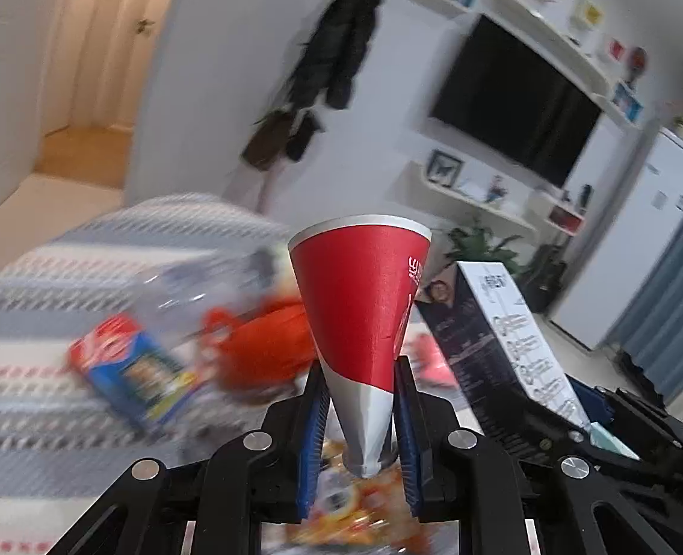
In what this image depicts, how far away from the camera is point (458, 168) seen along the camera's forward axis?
1.931 meters

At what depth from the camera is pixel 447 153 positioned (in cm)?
187.6

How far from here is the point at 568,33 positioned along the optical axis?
1.518 m

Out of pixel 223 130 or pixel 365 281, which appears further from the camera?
pixel 223 130

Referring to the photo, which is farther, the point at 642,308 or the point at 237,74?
the point at 642,308

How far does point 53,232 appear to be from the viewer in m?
1.355

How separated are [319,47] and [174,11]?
818 millimetres

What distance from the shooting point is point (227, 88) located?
1496mm

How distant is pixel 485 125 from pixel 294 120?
103.8 cm

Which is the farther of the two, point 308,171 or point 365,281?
point 308,171

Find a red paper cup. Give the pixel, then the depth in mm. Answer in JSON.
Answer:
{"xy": [366, 301], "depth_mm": 110}

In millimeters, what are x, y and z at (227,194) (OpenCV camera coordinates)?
(-579, -421, 1792)

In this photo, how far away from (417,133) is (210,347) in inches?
69.24

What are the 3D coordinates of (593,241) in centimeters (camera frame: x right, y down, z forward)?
(192.5, -28.0, 237.0)

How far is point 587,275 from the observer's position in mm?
2244

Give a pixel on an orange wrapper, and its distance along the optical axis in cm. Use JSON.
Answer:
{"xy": [357, 513], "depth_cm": 21.5}

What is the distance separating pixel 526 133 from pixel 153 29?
3044 millimetres

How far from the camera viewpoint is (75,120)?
2.392m

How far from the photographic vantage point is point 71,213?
151.6cm

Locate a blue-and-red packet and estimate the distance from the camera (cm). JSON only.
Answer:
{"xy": [134, 369], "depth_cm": 22.2}

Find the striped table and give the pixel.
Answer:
(2, 423)
